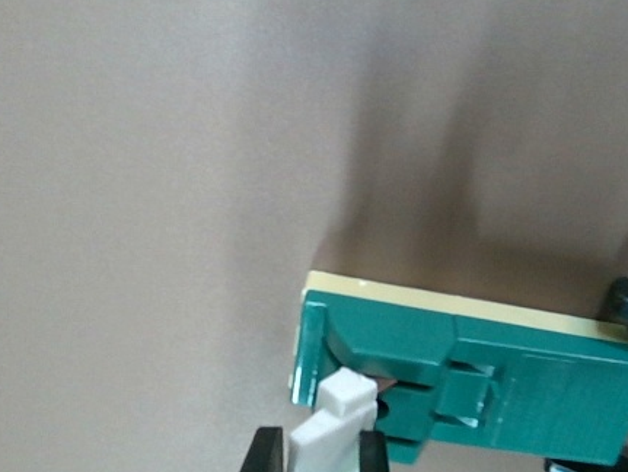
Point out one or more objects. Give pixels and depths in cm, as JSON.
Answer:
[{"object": "dark-green load switch", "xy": [519, 388], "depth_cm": 18.4}]

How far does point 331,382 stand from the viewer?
16.2cm

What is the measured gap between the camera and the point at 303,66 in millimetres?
183

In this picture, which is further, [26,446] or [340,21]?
[26,446]

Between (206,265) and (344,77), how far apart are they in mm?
85

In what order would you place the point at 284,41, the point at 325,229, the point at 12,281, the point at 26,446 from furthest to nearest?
the point at 26,446 > the point at 12,281 > the point at 325,229 > the point at 284,41

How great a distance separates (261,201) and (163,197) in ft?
0.12

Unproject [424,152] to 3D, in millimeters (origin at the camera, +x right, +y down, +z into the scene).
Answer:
(37, -28, 188)

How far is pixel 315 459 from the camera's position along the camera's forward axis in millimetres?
156

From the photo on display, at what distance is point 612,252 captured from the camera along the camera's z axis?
0.19 metres

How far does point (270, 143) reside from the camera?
19.3 centimetres

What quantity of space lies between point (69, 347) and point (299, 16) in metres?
0.16

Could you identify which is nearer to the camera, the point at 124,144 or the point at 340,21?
the point at 340,21

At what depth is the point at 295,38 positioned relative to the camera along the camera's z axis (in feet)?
0.59

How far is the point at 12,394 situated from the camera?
0.25 metres

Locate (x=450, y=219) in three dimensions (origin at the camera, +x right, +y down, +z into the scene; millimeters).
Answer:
(48, -6, 196)

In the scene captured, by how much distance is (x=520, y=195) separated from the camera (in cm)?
19.0

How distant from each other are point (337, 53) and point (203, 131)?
2.06 inches
